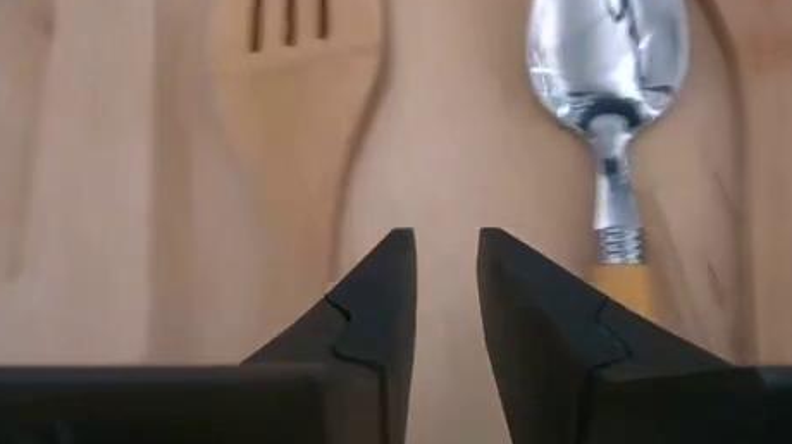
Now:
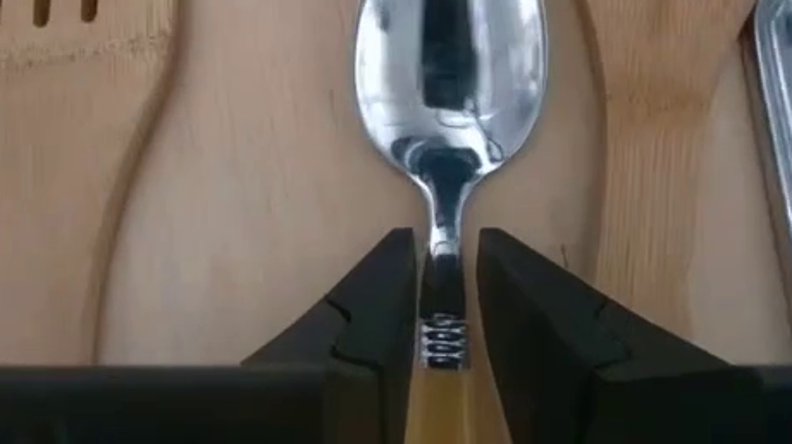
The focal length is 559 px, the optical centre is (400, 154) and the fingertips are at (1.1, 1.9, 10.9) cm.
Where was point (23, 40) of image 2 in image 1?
[276, 56]
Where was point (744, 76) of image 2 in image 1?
out of view
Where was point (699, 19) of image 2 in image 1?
out of view
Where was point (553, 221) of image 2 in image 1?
[704, 156]
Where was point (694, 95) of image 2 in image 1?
out of view
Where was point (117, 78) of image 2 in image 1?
[344, 76]
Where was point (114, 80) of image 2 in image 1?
[342, 77]
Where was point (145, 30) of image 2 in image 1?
[362, 43]
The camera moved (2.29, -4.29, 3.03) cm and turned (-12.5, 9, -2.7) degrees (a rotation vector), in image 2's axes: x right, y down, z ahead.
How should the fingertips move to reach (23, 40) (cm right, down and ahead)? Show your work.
In image 1: (276, 56)
Lens distortion: small
Corrected for the turn = (276, 56) rotated by (12.5, -9, 2.7) degrees = (176, -95)
Disparity in x = 176 − 23 = 153 px
Pixels from centre = 176 − 400 = -224 px
Depth = (focal length × move right − pixels from centre × move ahead) ÷ disparity = (559 × 2.29 − (-224) × 3.03) ÷ 153 = (1280.11 − (-678.72)) ÷ 153 = 1958.83 ÷ 153 = 12.8 cm
Right of the camera = (x − centre x) × depth ÷ focal length = (23 − 400) × 12.8 ÷ 559 = -8.6 cm
Down from the camera = (y − centre y) × depth ÷ focal length = (40 − 154) × 12.8 ÷ 559 = -2.6 cm
Offset = (right, down, depth) − fingertips = (-8.6, -2.6, 12.8) − (1.1, 1.9, 10.9) = (-9.7, -4.5, 1.9) cm
Between the fingers? no
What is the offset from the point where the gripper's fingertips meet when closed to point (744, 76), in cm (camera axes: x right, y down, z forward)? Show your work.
In image 1: out of view, so can't triangulate
Depth by eye ≈ 12.3 cm
Right of the camera = (x − centre x) × depth ÷ focal length = (744 − 400) × 12.3 ÷ 559 = 7.6 cm
Down from the camera = (y − centre y) × depth ÷ focal length = (76 − 154) × 12.3 ÷ 559 = -1.7 cm
Offset = (right, down, depth) − fingertips = (7.6, -1.7, 12.3) − (1.1, 1.9, 10.9) = (6.5, -3.6, 1.4) cm
Between the fingers? no
